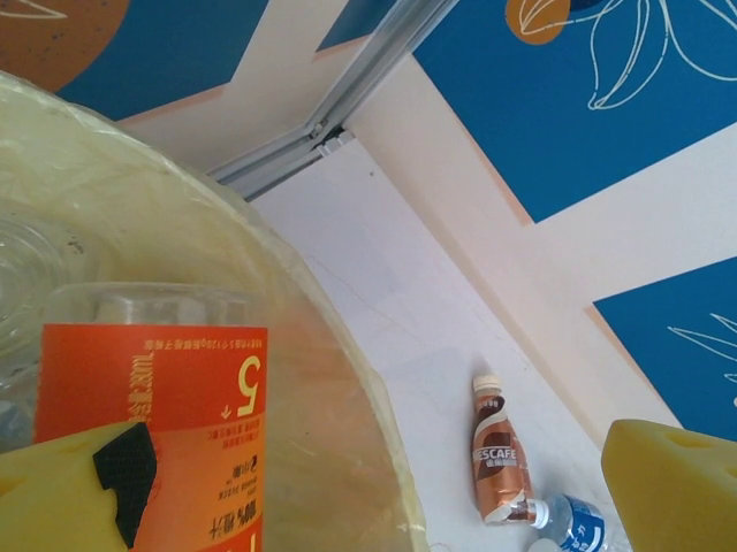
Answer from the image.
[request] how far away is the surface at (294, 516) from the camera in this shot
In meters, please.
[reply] It's about 0.159 meters away.
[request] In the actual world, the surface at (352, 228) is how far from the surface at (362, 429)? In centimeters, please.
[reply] Looks like 42.6 centimeters.
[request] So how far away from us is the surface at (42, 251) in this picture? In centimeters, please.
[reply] It's about 15.5 centimeters away.
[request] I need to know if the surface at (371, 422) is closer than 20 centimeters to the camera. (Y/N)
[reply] Y
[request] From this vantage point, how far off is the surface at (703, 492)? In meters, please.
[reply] The surface at (703, 492) sits about 0.067 meters away.
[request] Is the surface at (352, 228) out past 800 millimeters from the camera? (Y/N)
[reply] N
